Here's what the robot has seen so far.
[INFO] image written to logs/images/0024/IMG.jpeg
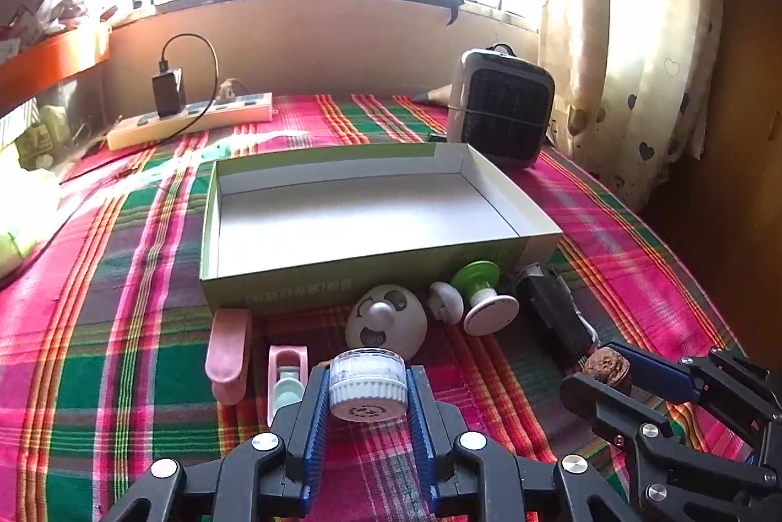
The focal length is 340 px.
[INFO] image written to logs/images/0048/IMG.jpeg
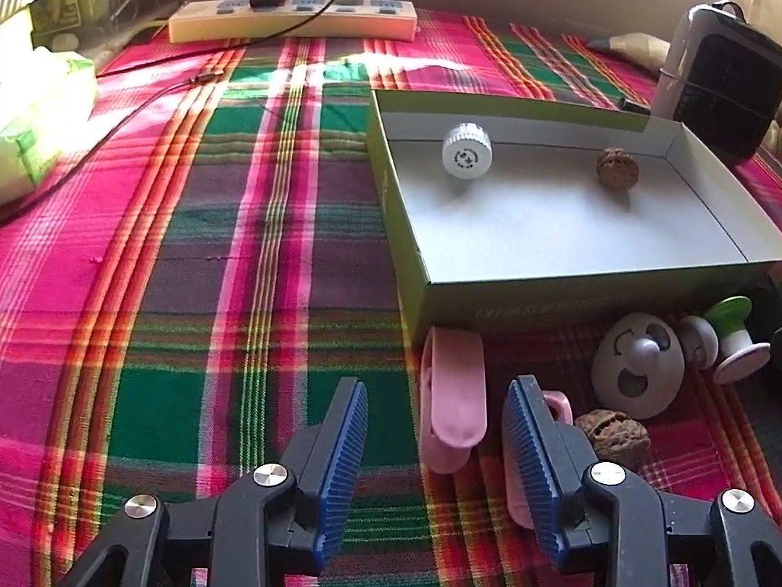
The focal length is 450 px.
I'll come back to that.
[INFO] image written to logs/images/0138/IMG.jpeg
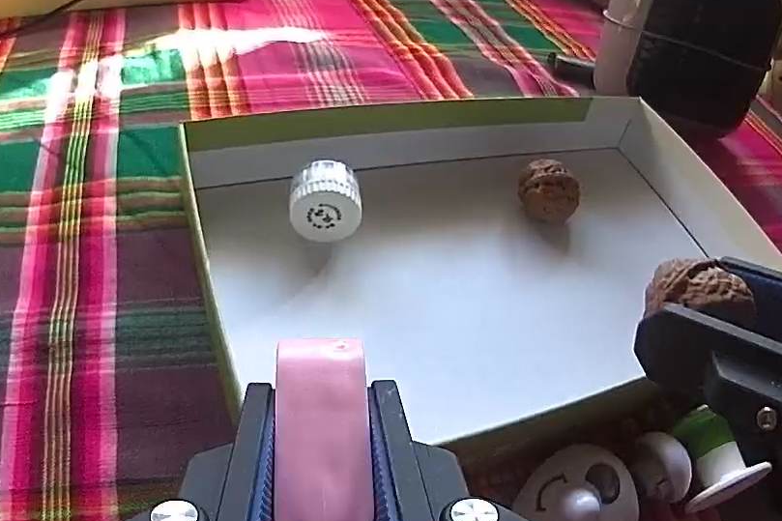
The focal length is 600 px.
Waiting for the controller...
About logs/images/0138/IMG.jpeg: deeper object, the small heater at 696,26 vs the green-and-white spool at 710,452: the small heater
